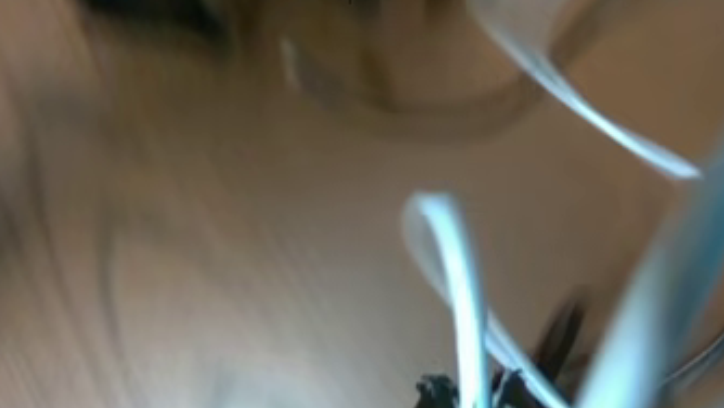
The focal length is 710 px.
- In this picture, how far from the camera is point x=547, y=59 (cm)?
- 35.7cm
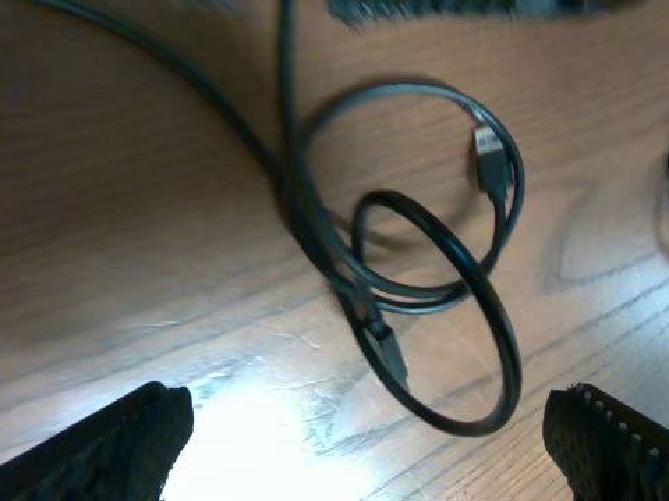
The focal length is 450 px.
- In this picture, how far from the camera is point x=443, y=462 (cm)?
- 20.5cm
